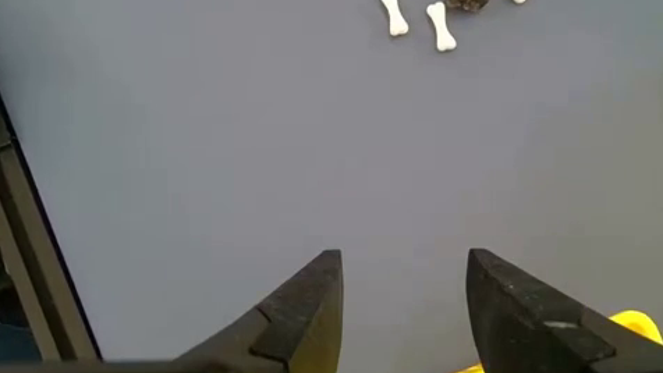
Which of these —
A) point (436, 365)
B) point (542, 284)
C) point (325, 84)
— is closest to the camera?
point (542, 284)

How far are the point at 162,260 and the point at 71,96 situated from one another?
8.9cm

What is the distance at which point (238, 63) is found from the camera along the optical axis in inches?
8.88

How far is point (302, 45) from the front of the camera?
0.228 m

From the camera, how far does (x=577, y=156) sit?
21.9 centimetres

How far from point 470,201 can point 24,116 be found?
0.212m

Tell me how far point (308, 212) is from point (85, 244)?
3.94 inches

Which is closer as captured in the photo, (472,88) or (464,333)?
(464,333)

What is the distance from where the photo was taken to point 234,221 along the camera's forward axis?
0.212m

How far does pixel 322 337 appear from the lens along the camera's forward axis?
7.7 centimetres

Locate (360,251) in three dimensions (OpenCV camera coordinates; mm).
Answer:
(14, 30, 210)

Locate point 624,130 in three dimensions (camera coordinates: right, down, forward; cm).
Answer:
(15.2, -2.9, 22.2)

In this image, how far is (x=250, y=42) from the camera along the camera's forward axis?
228 mm

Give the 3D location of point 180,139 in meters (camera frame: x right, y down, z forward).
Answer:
(-0.070, -0.022, 0.219)

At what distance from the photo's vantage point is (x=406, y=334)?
0.668 feet

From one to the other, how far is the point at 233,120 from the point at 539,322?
0.179 meters

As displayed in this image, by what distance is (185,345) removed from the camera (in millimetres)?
203

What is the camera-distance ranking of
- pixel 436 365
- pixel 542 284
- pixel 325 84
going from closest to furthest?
pixel 542 284
pixel 436 365
pixel 325 84

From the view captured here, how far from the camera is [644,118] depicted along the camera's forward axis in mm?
223

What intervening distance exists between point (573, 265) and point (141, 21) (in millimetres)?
241

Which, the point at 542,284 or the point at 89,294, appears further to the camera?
the point at 89,294

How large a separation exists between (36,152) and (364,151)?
0.150m
